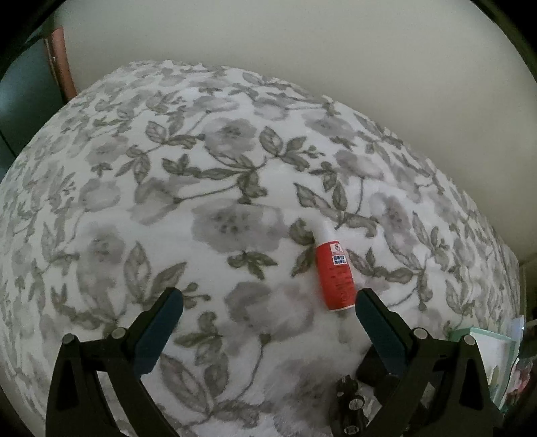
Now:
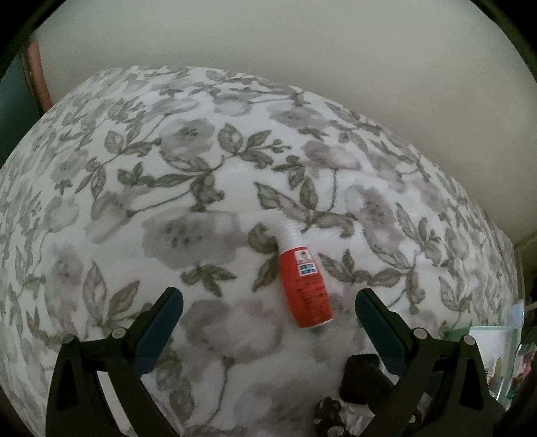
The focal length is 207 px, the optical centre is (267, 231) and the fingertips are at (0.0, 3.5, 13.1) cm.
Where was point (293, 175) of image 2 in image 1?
[327, 180]
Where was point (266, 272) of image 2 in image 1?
[303, 261]
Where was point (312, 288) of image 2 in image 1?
[343, 276]
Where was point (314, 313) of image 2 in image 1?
[343, 297]
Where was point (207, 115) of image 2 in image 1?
[248, 117]
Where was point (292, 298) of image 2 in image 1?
[325, 284]
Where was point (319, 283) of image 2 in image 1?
[348, 273]
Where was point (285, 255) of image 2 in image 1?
[321, 247]
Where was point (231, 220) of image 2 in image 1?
[275, 214]
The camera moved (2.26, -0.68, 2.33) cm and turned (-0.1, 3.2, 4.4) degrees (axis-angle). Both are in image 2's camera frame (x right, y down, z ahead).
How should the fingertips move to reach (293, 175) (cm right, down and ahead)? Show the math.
In image 1: (327, 180)
Lens distortion: too large to triangulate
Depth by eye ≈ 18.6 cm
Right of the camera = (x − centre x) × depth / focal length = (293 − 267) × 18.6 / 207 = 2.3 cm
Down from the camera = (y − centre y) × depth / focal length = (175 − 231) × 18.6 / 207 = -5.0 cm
From the fingertips = (right, down, depth) − fingertips = (2.3, -5.0, 18.6) − (0.0, 3.5, 13.1) = (2.3, -8.5, 5.5) cm
Would the fingertips close on that exact spot? no
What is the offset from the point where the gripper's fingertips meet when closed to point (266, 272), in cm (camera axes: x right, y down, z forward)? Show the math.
In image 1: (303, 261)
Lens distortion: small
Corrected for the turn = (303, 261) rotated by (0.1, -3.2, -4.4) degrees = (293, 258)
Disparity in x = 293 − 266 = 27 px
Pixels from centre = 293 − 267 = 26 px
Depth = (focal length × move right − pixels from centre × move ahead) / disparity = (207 × 2.26 − 26 × 2.33) / 27 = (467.82 − 60.58) / 27 = 407.24 / 27 = 15.1 cm
Right of the camera = (x − centre x) × depth / focal length = (266 − 267) × 15.1 / 207 = -0.1 cm
Down from the camera = (y − centre y) × depth / focal length = (272 − 231) × 15.1 / 207 = 3.0 cm
From the fingertips = (right, down, depth) − fingertips = (-0.1, 3.0, 15.1) − (0.0, 3.5, 13.1) = (-0.1, -0.5, 2.0) cm
Would the fingertips close on that exact spot? no
